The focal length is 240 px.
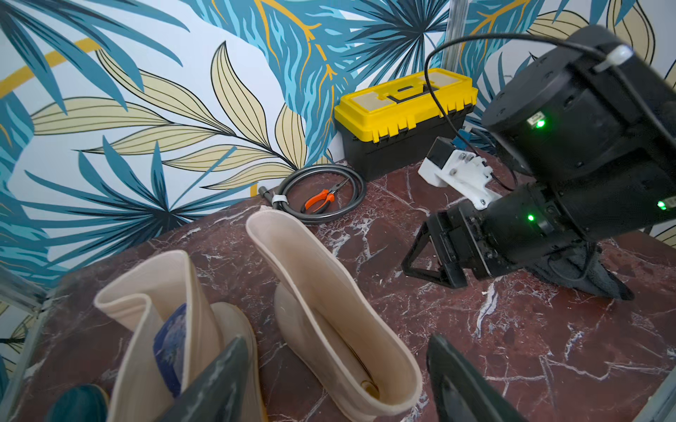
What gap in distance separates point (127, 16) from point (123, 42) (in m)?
0.039

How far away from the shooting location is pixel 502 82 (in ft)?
2.100

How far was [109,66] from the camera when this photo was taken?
0.412 m

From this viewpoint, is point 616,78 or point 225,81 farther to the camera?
point 225,81

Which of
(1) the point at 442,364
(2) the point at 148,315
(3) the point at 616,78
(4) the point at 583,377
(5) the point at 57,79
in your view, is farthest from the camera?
(5) the point at 57,79

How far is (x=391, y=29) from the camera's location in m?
0.622

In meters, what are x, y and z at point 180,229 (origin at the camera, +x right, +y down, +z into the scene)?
(-0.402, 0.047, 0.609)

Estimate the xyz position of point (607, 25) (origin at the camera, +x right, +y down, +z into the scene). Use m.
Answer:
(0.511, -0.327, 0.446)

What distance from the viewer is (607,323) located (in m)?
0.368

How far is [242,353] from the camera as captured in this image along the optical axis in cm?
8.9

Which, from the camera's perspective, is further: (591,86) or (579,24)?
(579,24)

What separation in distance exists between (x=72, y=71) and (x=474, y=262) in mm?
649

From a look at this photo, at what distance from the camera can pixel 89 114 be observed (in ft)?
1.411

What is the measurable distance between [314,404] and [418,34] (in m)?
0.836

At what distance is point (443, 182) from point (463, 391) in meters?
0.237

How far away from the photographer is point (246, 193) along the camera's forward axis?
2.168ft

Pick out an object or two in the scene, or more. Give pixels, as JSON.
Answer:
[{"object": "coiled grey cable", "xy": [324, 218]}]

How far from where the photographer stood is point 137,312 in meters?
0.176
